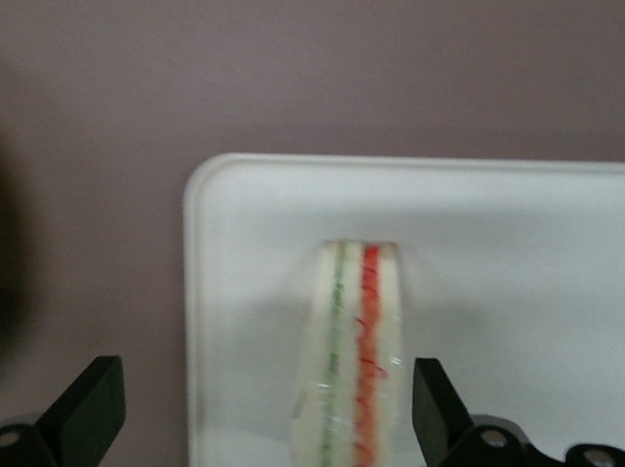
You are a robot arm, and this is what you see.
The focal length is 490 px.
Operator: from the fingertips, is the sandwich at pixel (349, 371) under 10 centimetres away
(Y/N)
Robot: N
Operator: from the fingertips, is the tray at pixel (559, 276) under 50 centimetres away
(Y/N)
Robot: Y
